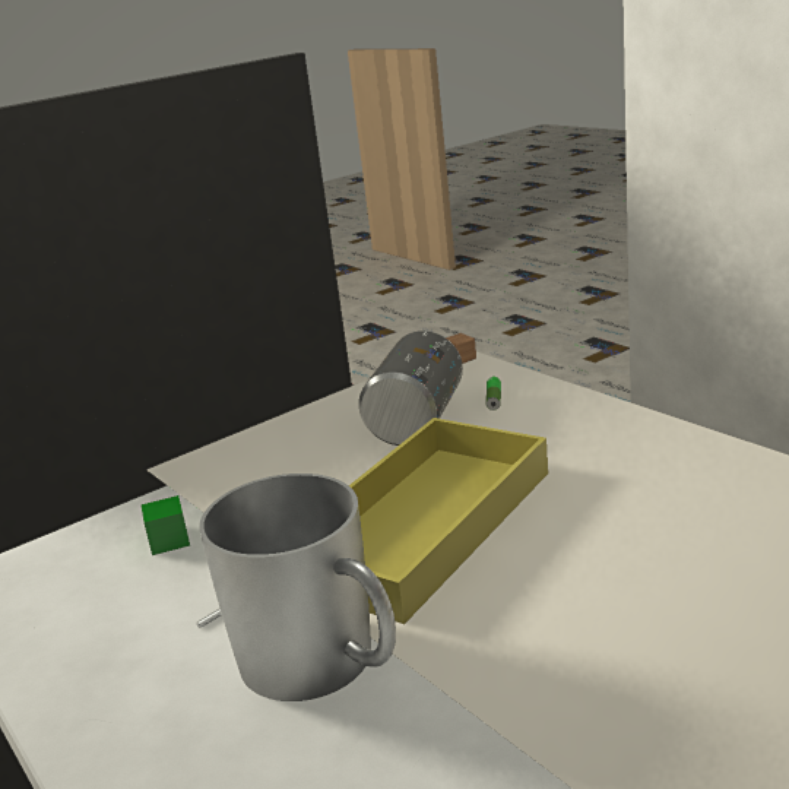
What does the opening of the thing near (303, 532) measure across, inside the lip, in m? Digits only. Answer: 0.092
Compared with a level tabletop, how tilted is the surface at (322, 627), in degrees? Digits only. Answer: 87
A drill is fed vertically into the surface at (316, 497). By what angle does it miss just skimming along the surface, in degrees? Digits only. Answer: 1
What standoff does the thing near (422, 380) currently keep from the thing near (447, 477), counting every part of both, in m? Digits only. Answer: 0.004
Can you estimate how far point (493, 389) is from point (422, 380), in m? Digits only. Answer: 0.112
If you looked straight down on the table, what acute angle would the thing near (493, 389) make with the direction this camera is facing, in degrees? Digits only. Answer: 9
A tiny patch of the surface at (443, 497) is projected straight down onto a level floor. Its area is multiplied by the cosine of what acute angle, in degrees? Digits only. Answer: 0
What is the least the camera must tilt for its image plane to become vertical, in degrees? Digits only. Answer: 24
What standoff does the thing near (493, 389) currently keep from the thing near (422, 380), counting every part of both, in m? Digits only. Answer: 0.027
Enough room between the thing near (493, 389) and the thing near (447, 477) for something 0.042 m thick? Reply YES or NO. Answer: YES.
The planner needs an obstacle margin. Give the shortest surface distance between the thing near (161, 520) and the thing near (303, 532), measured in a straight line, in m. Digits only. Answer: 0.137
